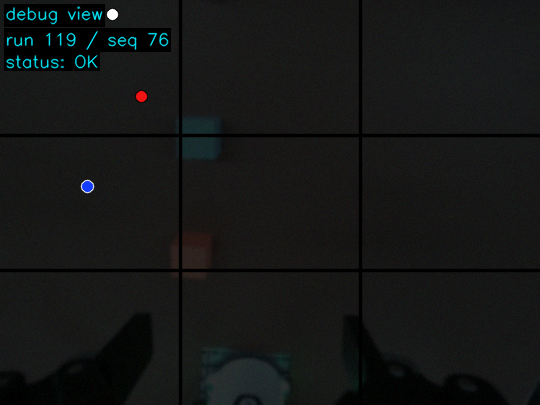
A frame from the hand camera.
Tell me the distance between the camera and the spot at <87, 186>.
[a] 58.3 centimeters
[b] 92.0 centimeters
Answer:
[a] 58.3 centimeters
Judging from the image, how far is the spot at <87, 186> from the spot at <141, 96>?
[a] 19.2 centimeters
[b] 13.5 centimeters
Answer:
[a] 19.2 centimeters
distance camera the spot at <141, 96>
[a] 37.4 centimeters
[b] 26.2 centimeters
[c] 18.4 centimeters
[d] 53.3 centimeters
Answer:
[d] 53.3 centimeters
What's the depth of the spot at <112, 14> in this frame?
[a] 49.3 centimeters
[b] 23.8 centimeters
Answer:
[a] 49.3 centimeters
